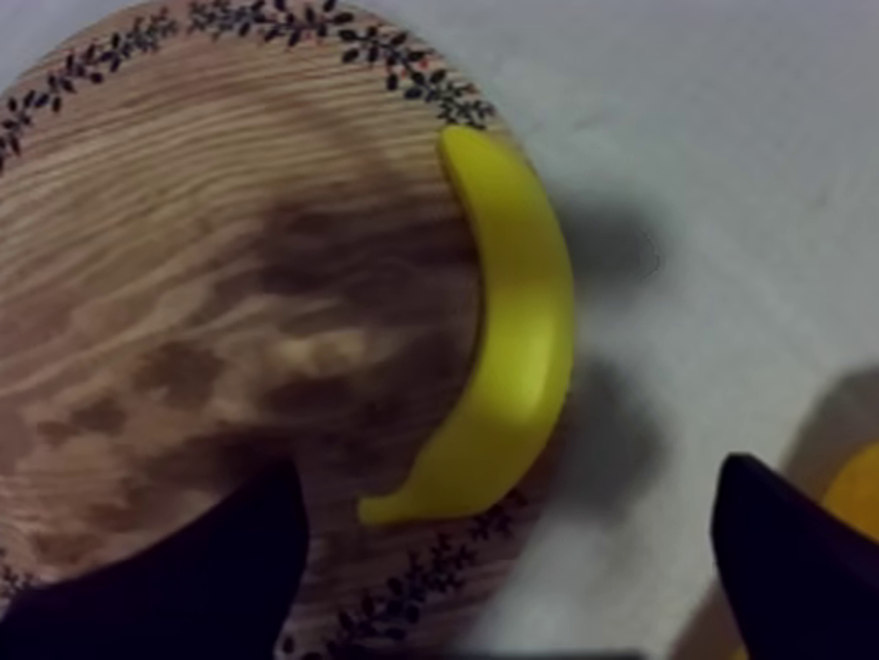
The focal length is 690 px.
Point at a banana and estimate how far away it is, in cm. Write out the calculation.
Pixel: (506, 351)
Edge pixels: (448, 516), (526, 161)
Span in the image = sqrt((526 - 448)**2 + (516 - 161)**2) = 363 px
True span ~ 12.8 cm
Depth = focal length * true span / span in the image = 690 * 12.8 / 363 = 24.3 cm
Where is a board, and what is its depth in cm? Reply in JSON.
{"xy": [139, 316], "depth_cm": 23.8}
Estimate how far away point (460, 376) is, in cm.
25.4
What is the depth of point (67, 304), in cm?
23.2
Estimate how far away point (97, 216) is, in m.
0.238
